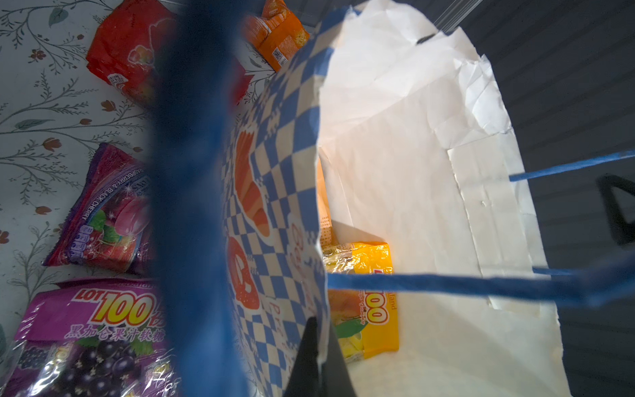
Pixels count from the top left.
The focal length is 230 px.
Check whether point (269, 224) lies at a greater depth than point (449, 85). No.
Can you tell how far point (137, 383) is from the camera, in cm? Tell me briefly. Relative to the camera, point (137, 383) sits at a depth of 20.8 centimeters.
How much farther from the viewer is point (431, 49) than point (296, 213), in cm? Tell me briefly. The camera's distance to point (431, 49) is greater than its distance to point (296, 213) by 3.9 centimeters.
